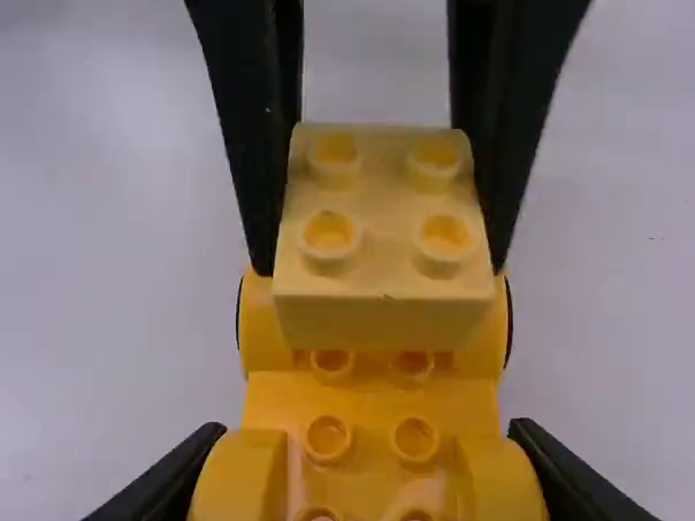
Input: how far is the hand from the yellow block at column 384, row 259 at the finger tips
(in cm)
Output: Roughly 4.7 centimeters.
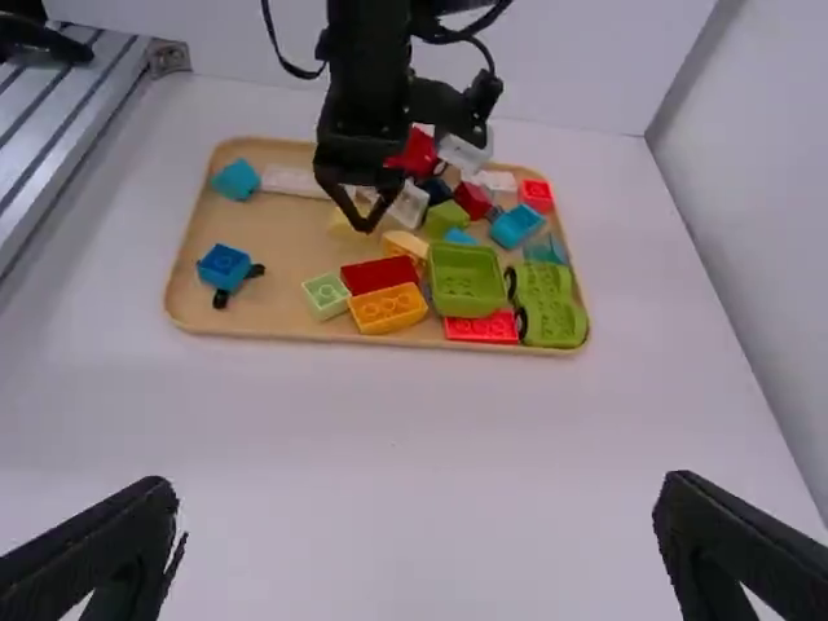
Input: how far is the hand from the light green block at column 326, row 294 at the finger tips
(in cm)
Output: Roughly 35.6 centimeters.
